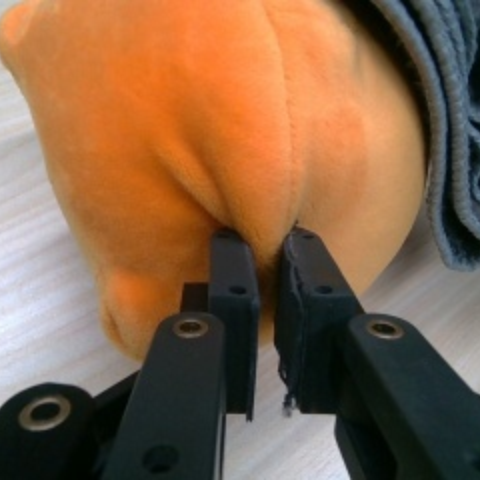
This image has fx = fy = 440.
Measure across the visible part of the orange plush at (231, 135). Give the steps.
True size ≈ 10.1 cm
Edges: (58, 201), (403, 70)
Size in the image = √((403 - 58)² + (201 - 70)²) = 369 px
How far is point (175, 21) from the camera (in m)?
0.090
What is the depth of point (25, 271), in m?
0.171
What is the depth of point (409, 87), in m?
0.123
